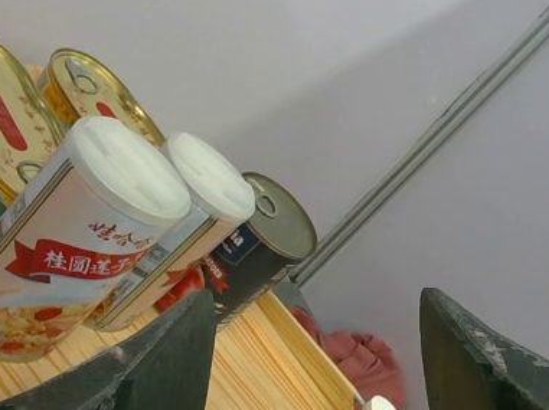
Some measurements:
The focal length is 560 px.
Prompt: Forward distance along the gripper's pointing direction, fingertips to the can near (107, 193)?
Response: About 0.086 m

Prompt: On which side, left or right, of the fingers is the gold-lidded rectangular tin near (78, 85)?
Response: Left

Prompt: How much does the wrist need to advance for the fingertips to be even with the gold-lidded rectangular tin near (78, 85)?
Response: About 0.276 m

Prompt: What lateral offset do the fingertips have to make up to be aligned with the can near (107, 193)?
Response: Left by 0.091 m

